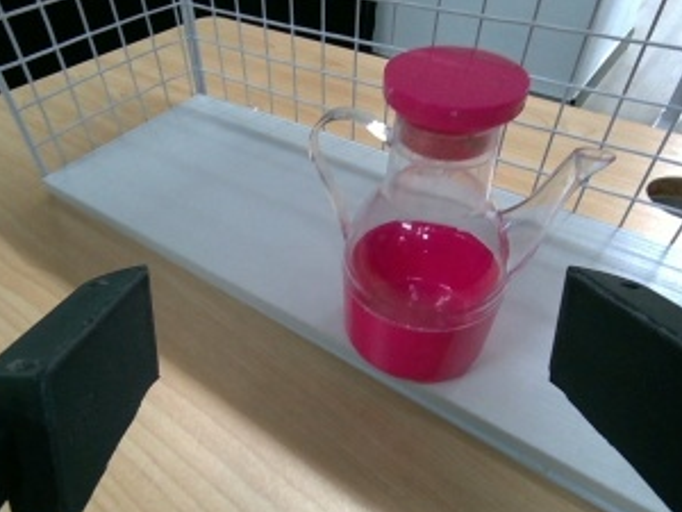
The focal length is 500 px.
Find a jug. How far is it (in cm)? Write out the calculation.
Position in the image: (437, 249)
Edges: (346, 313), (517, 63)
Size in the image = √((517 - 346)² + (313 - 63)²) = 303 px
True size ≈ 10.7 cm
Depth = focal length × true size / size in the image = 500 × 10.7 / 303 = 17.7 cm
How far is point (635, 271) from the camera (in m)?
0.248
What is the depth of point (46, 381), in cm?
6.2
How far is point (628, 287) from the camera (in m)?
0.086
